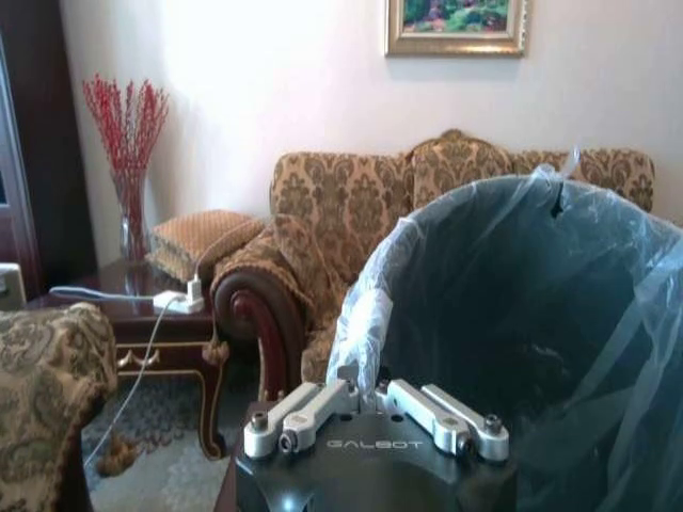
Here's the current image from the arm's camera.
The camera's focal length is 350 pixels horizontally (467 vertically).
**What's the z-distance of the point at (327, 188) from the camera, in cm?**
180.7 centimetres

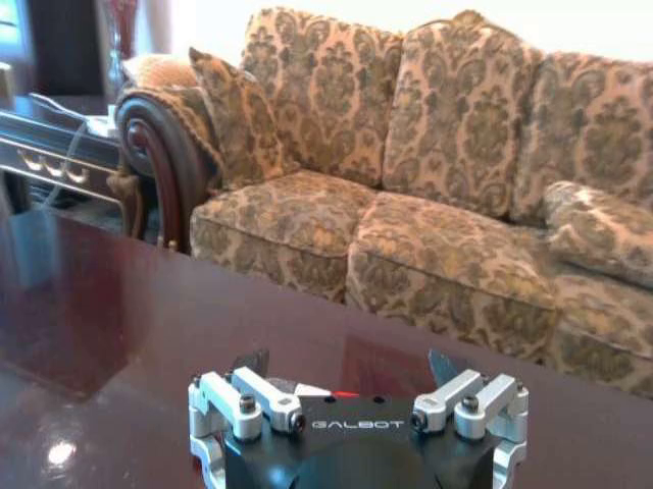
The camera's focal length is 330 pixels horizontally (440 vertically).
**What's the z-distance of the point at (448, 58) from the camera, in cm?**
136.1 centimetres

